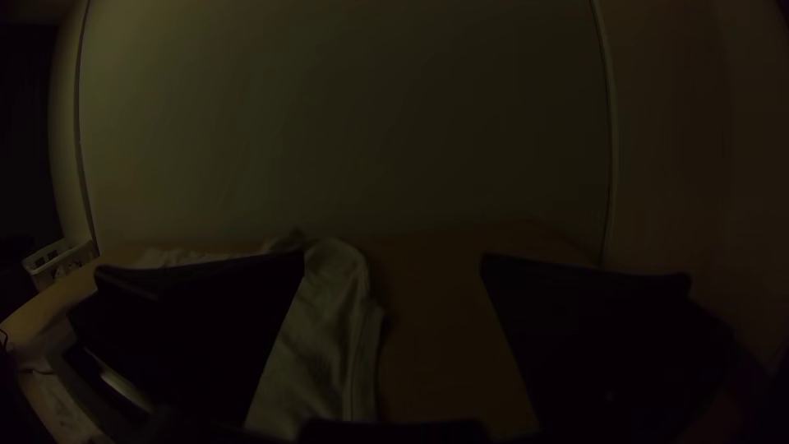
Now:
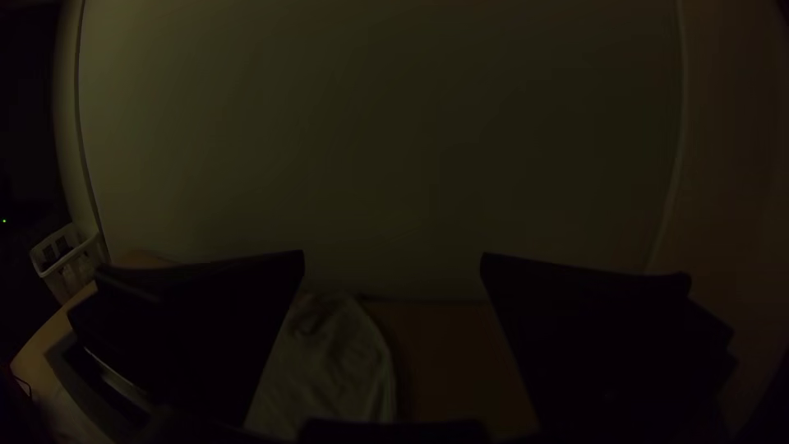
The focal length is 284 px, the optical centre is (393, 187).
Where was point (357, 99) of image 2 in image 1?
[325, 62]
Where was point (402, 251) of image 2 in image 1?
[370, 185]
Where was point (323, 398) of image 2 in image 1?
[299, 297]
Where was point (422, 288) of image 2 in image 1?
[392, 222]
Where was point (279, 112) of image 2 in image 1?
[265, 81]
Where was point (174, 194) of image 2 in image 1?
[171, 170]
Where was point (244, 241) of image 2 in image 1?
[233, 201]
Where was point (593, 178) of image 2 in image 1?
[526, 103]
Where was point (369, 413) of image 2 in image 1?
[344, 302]
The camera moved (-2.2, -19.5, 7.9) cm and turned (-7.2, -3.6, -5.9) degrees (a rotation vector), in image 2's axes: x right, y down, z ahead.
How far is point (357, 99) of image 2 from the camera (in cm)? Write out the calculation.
In image 1: (325, 62)
Lens distortion: too large to triangulate
Depth ≈ 42.0 cm
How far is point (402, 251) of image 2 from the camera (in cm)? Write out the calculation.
In image 1: (370, 185)
Lens distortion: small
Without the rotation = (370, 185) rotated by (7.2, 3.6, 5.9) degrees = (390, 148)
Parallax in y = 148 − 251 = -103 px
Pixels from centre = 148 − 187 = -39 px
Depth = (focal length × move down − pixels from centre × move ahead) ÷ parallax = (284 × (-19.5) − (-39) × 7.9) ÷ (-103) = (-5538 − (-308.1)) ÷ (-103) = -5229.9 ÷ (-103) = 50.8 cm
